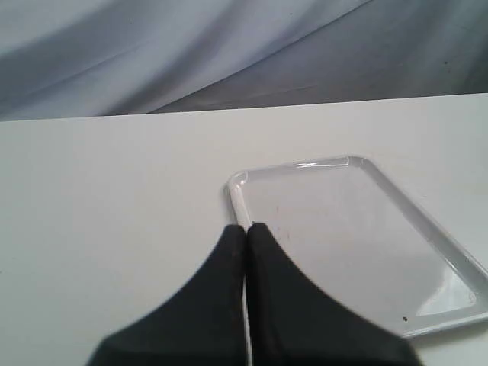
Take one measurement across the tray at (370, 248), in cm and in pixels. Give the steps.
Real size ~ 26.3 cm
Edges: (272, 167), (469, 322)
Size in pixels = sqrt((469 - 272)**2 + (322 - 167)**2) = 251 px
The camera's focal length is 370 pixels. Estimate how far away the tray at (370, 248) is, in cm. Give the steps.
Distance = focal length * real size / size in pixels = 370 * 26.3 / 251 = 38.8 cm
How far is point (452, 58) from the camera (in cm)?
82.7
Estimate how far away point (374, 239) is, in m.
0.376
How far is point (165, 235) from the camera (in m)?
0.392
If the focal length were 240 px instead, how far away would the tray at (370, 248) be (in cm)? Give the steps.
Distance = focal length * real size / size in pixels = 240 * 26.3 / 251 = 25.1 cm
